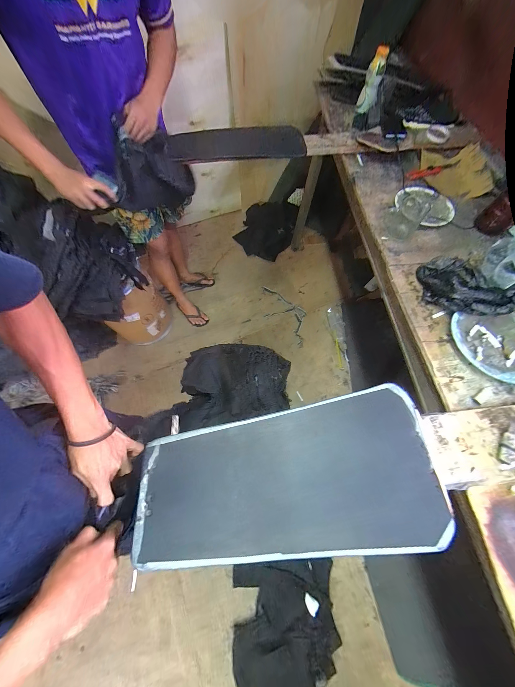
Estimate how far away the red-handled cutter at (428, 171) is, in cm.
78.8
